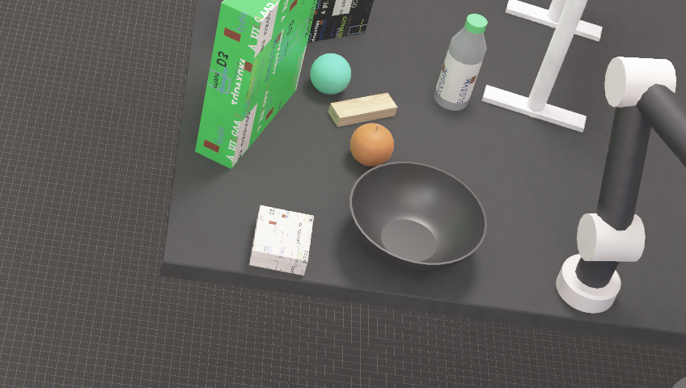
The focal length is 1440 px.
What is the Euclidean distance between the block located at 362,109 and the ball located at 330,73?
0.2 feet
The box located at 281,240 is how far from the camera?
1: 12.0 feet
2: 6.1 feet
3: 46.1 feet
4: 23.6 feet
2
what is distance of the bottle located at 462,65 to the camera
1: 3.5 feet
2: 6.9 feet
2
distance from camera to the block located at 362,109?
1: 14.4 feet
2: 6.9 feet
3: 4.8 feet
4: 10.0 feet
2
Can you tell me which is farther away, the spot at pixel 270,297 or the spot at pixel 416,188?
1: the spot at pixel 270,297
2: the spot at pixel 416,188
1
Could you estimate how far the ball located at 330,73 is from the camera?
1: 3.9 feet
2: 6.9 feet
2
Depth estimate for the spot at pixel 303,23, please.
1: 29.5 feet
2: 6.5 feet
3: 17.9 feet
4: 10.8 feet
2
